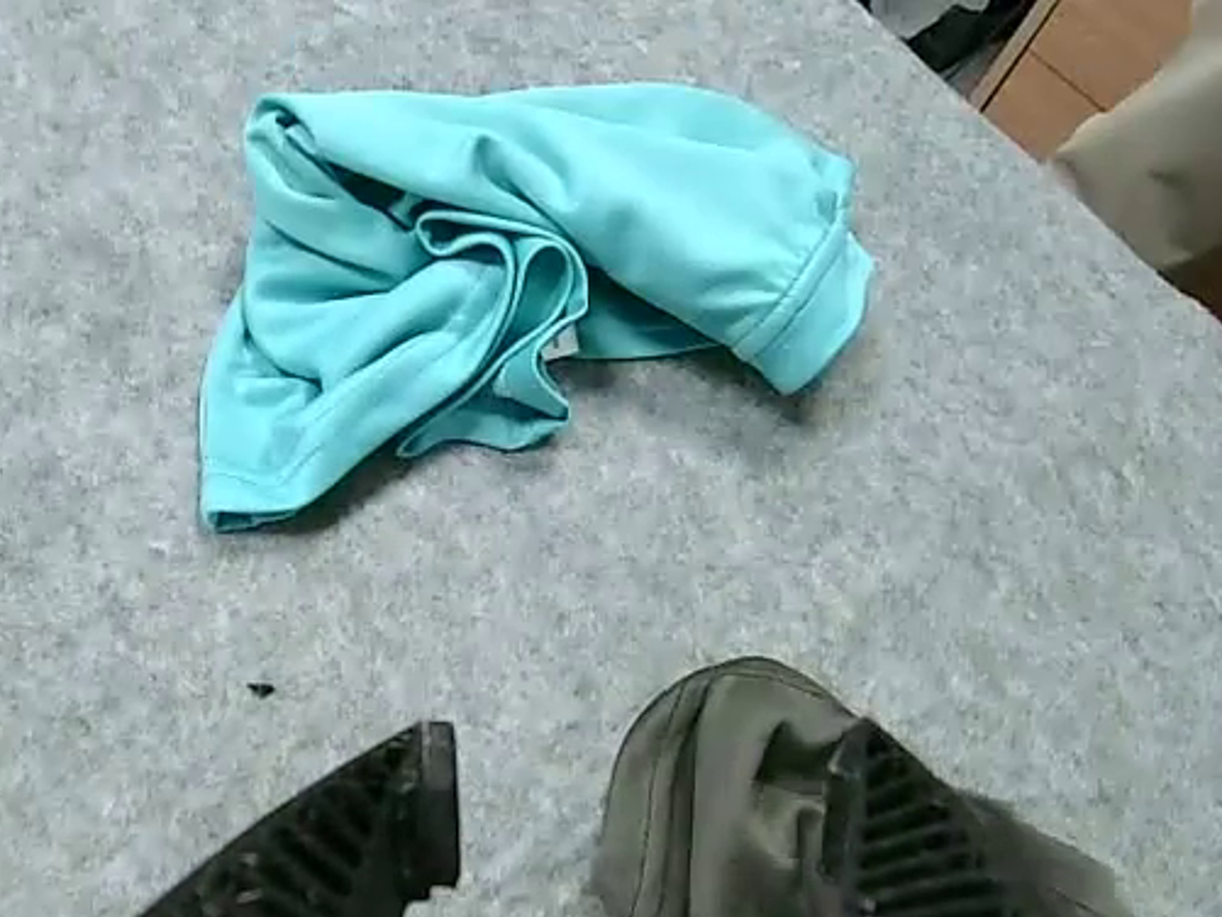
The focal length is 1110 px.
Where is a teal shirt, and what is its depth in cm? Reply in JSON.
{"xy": [508, 242], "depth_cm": 31.1}
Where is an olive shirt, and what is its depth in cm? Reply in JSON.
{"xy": [750, 806], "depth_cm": 25.9}
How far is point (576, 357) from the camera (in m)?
0.345
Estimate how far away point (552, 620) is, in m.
0.306
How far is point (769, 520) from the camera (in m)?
0.332
